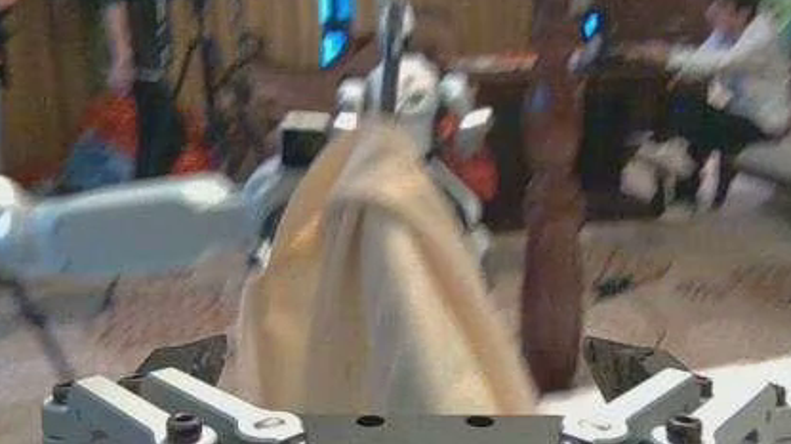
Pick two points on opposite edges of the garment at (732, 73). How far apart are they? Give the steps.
Actual span ≈ 48.8 cm
Edges: (715, 33), (753, 120)
Span in pixels = sqrt((753 - 715)^2 + (120 - 33)^2) = 95 px
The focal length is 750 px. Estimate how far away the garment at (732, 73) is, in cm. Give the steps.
Depth = focal length * actual span / span in pixels = 750 * 48.8 / 95 = 385.3 cm
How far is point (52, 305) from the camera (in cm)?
284.8
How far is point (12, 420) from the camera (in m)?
2.062
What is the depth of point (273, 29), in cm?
494.4
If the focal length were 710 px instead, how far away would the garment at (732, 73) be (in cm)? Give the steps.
Depth = focal length * actual span / span in pixels = 710 * 48.8 / 95 = 364.7 cm
